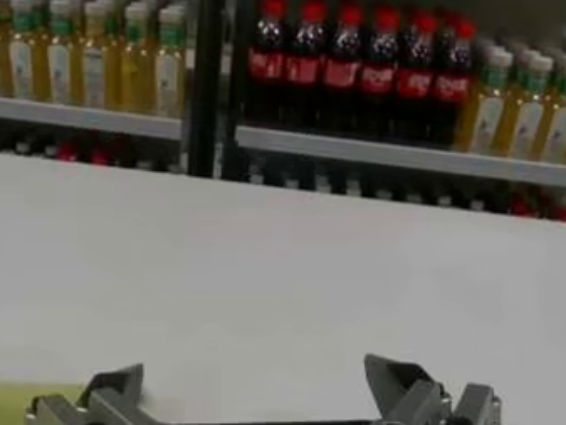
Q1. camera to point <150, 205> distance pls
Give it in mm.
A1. Estimated at 544 mm.

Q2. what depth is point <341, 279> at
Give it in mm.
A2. Its depth is about 463 mm.

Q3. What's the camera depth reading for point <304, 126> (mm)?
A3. Close to 1124 mm.

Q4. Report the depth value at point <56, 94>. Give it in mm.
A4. It's roughly 1102 mm from the lens.

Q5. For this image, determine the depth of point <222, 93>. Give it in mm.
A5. Somewhere near 991 mm.

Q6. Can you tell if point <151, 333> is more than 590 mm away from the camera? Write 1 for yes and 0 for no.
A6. 0

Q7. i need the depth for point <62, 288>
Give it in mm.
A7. It's roughly 395 mm from the lens.

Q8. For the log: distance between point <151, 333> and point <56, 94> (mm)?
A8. It comes to 884 mm.

